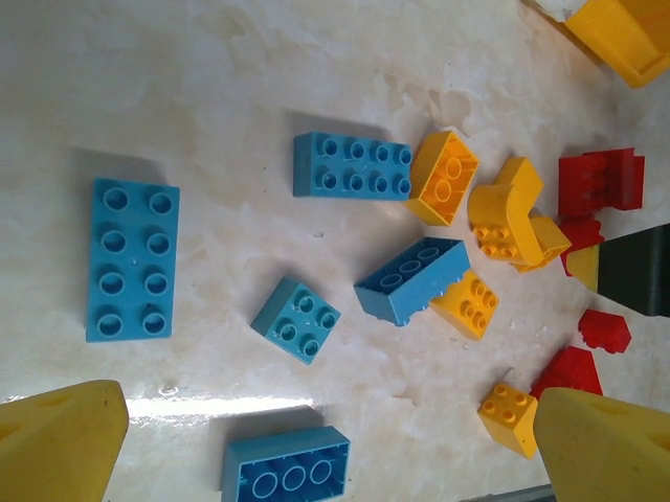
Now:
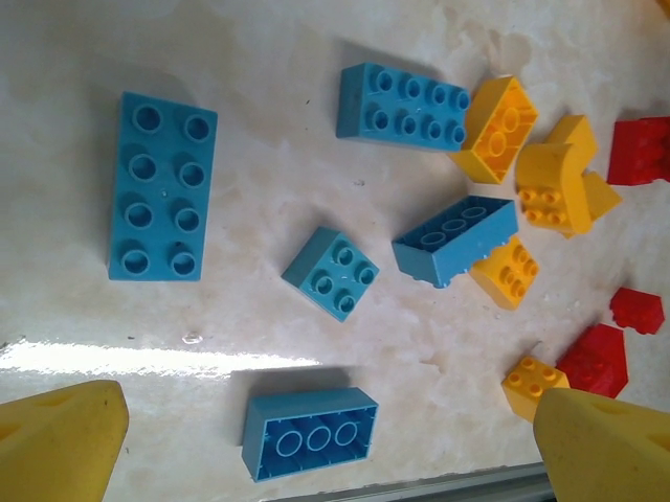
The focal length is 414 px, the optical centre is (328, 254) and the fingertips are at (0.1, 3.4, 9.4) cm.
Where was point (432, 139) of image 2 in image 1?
[380, 192]
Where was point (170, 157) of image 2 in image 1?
[137, 230]
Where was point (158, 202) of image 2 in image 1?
[129, 270]
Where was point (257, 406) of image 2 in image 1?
[232, 450]
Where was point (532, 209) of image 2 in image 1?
[487, 244]
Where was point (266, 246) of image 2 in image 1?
[234, 299]
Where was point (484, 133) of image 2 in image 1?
[428, 182]
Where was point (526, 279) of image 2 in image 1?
[486, 311]
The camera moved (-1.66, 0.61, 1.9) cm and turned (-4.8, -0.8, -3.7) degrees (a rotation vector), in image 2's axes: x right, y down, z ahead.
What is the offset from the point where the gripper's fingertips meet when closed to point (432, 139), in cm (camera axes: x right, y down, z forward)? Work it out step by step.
Match in image 1: (380, 192)
Lens distortion: small
Without the rotation = (380, 192) rotated by (4.8, 0.8, 3.7) degrees = (392, 160)
Parallax in x = 392 − 432 = -40 px
Pixels from centre = 392 − 328 = 64 px
Depth = (focal length × move right − pixels from centre × move ahead) / parallax = (414 × (-1.66) − 64 × 1.9) / (-40) = (-687.24 − 121.6) / (-40) = -808.84 / (-40) = 20.2 cm
Right of the camera = (x − centre x) × depth / focal length = (432 − 328) × 20.2 / 414 = 5.1 cm
Down from the camera = (y − centre y) × depth / focal length = (139 − 254) × 20.2 / 414 = -5.6 cm
Offset = (right, down, depth) − fingertips = (5.1, -5.6, 20.2) − (0.1, 3.4, 9.4) = (5.0, -9.0, 10.8) cm
Between the fingers? no
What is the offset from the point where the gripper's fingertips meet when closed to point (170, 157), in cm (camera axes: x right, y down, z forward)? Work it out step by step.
Match in image 1: (137, 230)
Lens distortion: small
Without the rotation = (137, 230) rotated by (4.8, 0.8, 3.7) degrees = (145, 183)
Parallax in y = 183 − 157 = 26 px
Pixels from centre = 183 − 254 = -71 px
Depth = (focal length × move down − pixels from centre × move ahead) / parallax = (414 × 0.61 − (-71) × 1.9) / 26 = (252.54 − (-134.9)) / 26 = 387.44 / 26 = 14.9 cm
Right of the camera = (x − centre x) × depth / focal length = (170 − 328) × 14.9 / 414 = -5.7 cm
Down from the camera = (y − centre y) × depth / focal length = (157 − 254) × 14.9 / 414 = -3.5 cm
Offset = (right, down, depth) − fingertips = (-5.7, -3.5, 14.9) − (0.1, 3.4, 9.4) = (-5.8, -6.9, 5.5) cm
Between the fingers? no
